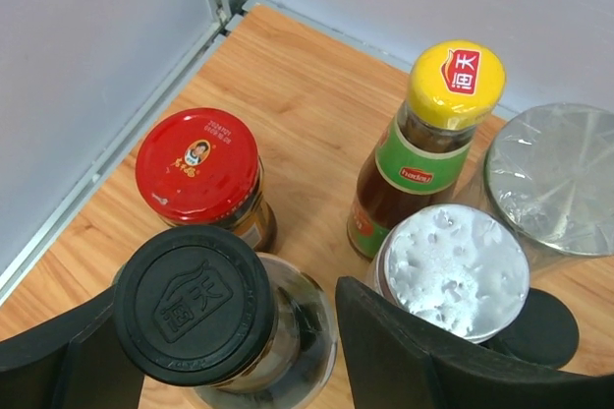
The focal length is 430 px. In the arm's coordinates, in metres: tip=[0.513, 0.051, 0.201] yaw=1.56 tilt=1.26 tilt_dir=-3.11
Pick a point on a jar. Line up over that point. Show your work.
Jar: at (200, 179)
Going straight down, the gripper lands at: (245, 283)
Error right in the picture ≈ -0.029 m
Error up in the picture ≈ 0.065 m
Picture right, in the arm's axes = (cos(yaw), sin(yaw)) = (cos(1.56), sin(1.56)) = (0.011, 1.000)
Picture up, in the arm's axes = (-sin(yaw), cos(yaw)) = (-1.000, 0.011)
Move = error right * picture right + error up * picture up = -0.029 * (0.011, 1.000) + 0.065 * (-1.000, 0.011) = (-0.065, -0.028) m
New position = tip + move = (0.513, 0.051) + (-0.065, -0.028) = (0.448, 0.023) m
Length of the move = sqrt((-0.065)^2 + (-0.028)^2) = 0.071 m
Lined up before the move (within 0.02 m)? 0.071 >= 0.02, so no
